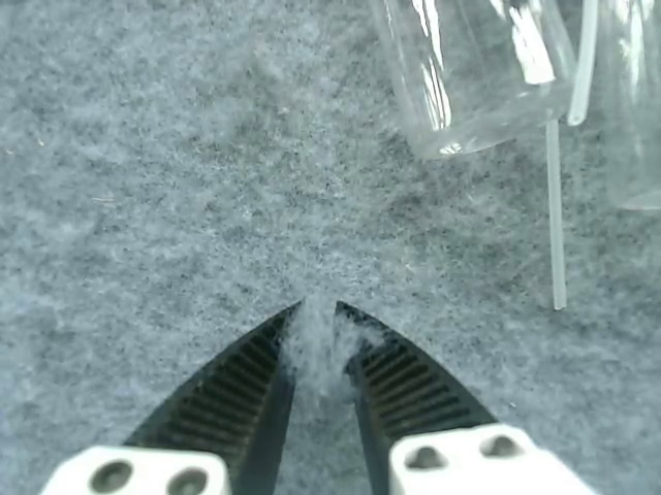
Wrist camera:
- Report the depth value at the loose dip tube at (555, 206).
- About 136 mm
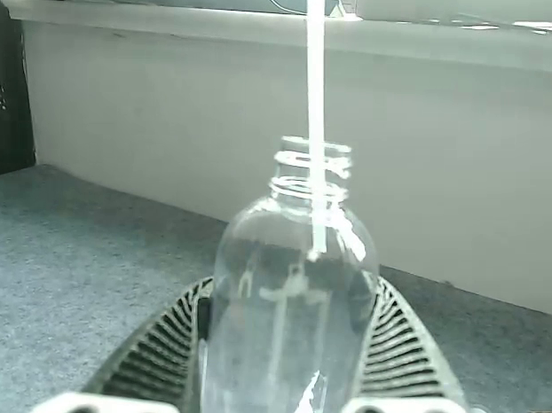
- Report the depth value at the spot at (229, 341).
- About 113 mm
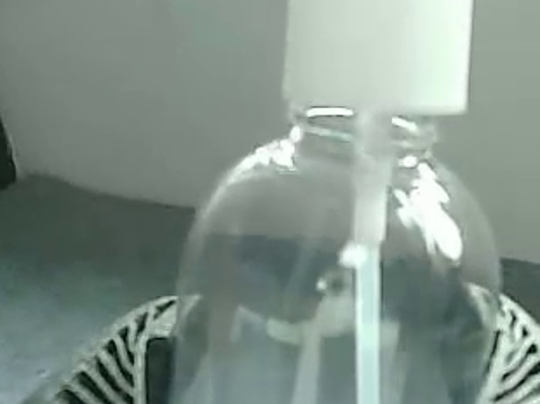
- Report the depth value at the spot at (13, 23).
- About 716 mm
